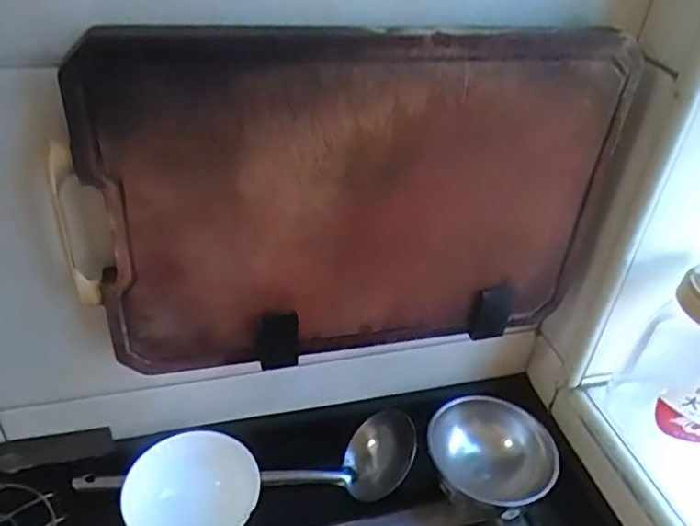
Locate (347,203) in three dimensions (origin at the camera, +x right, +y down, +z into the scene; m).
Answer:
(-0.002, -0.044, 0.453)

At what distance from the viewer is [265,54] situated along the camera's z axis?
0.36 metres

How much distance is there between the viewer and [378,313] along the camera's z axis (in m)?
0.52

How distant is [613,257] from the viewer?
1.772ft

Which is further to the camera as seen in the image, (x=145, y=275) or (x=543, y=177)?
(x=543, y=177)

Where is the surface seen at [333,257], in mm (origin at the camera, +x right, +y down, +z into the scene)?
(-12, -5, 475)

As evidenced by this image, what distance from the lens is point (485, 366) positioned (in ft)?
2.19

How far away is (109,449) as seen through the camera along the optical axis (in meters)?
0.59

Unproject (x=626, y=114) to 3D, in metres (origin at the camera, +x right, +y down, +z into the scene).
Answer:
(0.213, -0.115, 0.473)

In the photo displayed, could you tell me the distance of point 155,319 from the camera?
466mm

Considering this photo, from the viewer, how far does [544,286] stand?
0.56m

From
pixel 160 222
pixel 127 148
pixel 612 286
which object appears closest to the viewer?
pixel 127 148

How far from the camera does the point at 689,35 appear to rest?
1.441ft

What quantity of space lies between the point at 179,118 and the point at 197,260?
11.4 centimetres

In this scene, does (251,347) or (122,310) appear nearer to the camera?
(122,310)

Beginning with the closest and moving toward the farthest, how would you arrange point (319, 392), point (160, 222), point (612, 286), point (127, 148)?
point (127, 148) → point (160, 222) → point (612, 286) → point (319, 392)

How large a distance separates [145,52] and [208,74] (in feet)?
0.12

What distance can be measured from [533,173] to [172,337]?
0.31 m

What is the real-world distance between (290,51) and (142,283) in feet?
0.64

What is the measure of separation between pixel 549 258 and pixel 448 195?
130 millimetres

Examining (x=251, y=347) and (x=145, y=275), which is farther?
(x=251, y=347)

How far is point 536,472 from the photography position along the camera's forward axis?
577mm

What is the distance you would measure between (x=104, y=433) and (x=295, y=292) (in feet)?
0.84
